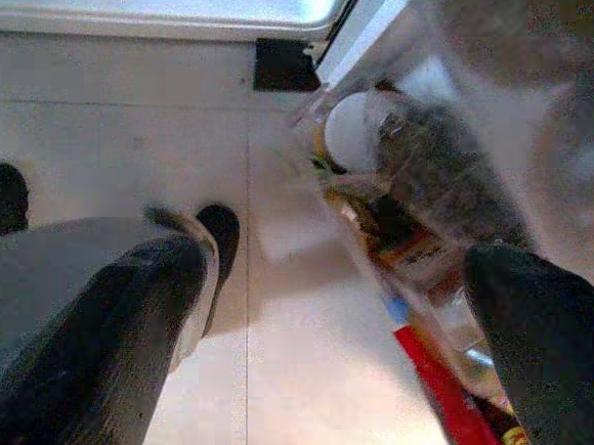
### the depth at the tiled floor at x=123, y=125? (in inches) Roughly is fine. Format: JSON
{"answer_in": 23}

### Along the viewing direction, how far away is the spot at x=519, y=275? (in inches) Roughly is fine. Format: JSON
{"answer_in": 3}

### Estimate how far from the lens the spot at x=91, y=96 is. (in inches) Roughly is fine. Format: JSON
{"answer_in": 22}

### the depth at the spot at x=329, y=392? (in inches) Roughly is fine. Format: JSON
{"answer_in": 25}

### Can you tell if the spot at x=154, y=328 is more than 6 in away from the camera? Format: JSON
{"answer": false}

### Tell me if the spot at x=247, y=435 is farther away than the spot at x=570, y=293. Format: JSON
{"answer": true}

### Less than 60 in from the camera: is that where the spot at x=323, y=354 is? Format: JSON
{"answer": true}

